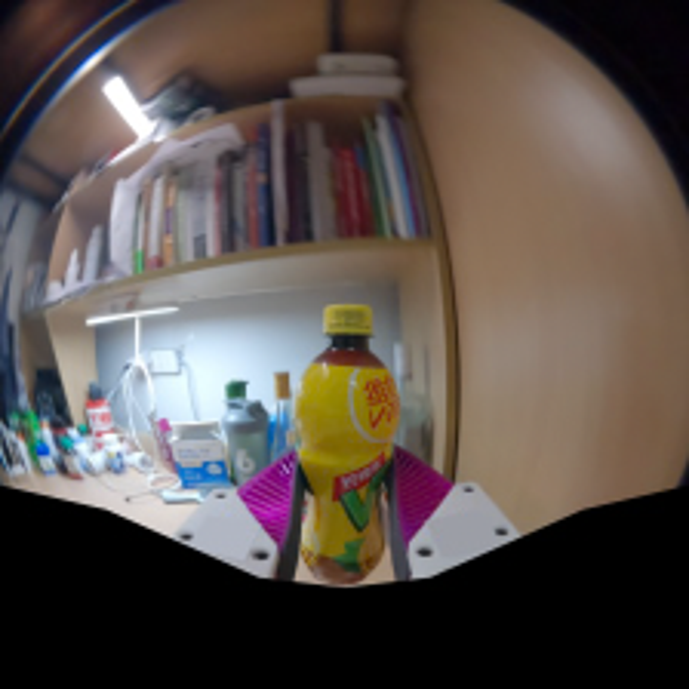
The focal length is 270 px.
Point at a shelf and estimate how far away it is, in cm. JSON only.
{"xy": [247, 272], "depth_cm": 43.5}
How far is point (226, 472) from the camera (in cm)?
51.4
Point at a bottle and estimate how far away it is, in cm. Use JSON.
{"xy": [346, 462], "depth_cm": 10.1}
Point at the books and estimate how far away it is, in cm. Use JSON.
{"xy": [293, 192], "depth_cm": 38.9}
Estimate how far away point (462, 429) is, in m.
0.37
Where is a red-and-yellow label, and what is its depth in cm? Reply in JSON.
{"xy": [352, 404], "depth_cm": 9.9}
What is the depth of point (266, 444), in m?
0.46
